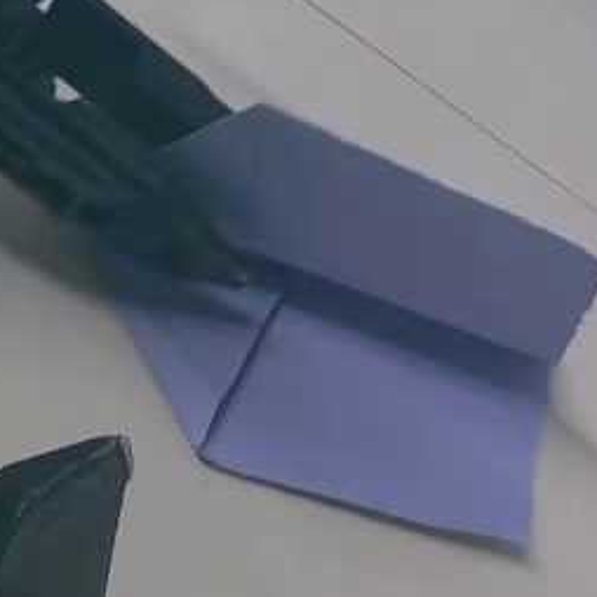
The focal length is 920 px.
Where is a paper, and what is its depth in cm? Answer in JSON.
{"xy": [372, 377], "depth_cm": 21.5}
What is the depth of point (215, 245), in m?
0.211
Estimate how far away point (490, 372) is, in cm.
22.3
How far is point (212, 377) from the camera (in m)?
0.206
